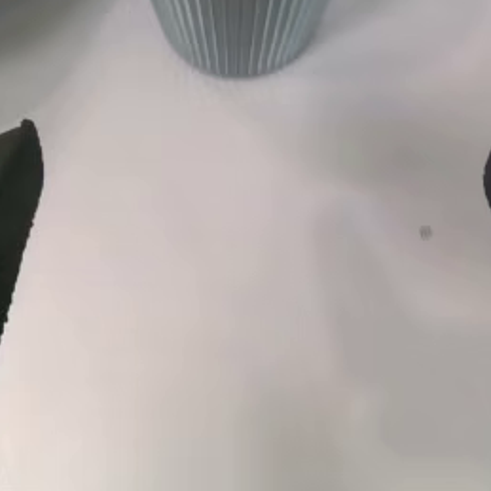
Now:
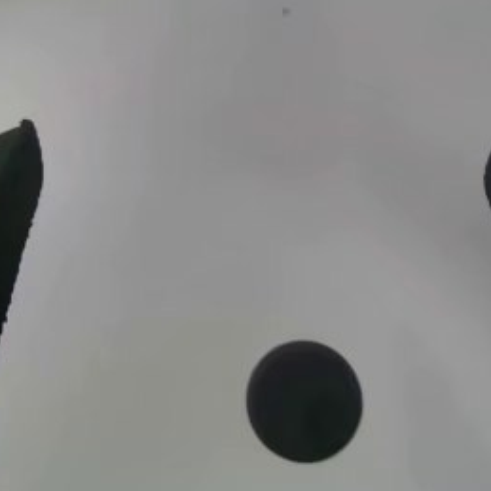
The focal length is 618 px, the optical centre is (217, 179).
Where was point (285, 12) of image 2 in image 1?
[417, 231]
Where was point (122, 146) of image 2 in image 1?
[186, 462]
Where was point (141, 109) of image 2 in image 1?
[211, 399]
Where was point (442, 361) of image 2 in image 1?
out of view
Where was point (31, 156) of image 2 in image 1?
on the gripper
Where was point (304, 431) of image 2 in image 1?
out of view
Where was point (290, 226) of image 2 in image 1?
out of view
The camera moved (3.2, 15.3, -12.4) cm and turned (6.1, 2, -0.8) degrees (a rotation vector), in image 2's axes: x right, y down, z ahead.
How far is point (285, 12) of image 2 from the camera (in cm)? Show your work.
Match in image 1: (417, 231)
Lens distortion: small
With the camera's turn undone = (417, 231) rotated by (-6.1, -2, 0.8) degrees = (395, 300)
Disparity in y = 300 - 12 = 288 px
Pixels from centre = 300 - 179 = 121 px
Depth = (focal length * move down - pixels from centre * move ahead) / disparity = (618 * 15.3 - 121 * (-12.4)) / 288 = (9455.4 - (-1500.4)) / 288 = 10955.8 / 288 = 38.0 cm
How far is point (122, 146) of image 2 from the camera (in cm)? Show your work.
Match in image 1: (186, 462)
Lens distortion: small
With the camera's turn undone = (186, 462) rotated by (-6.1, -2, 0.8) degrees = (157, 546)
Disparity in y = 546 - 146 = 400 px
Pixels from centre = 546 - 179 = 367 px
Depth = (focal length * move down - pixels from centre * move ahead) / disparity = (618 * 15.3 - 367 * (-12.4)) / 400 = (9455.4 - (-4550.8)) / 400 = 14006.2 / 400 = 35.0 cm
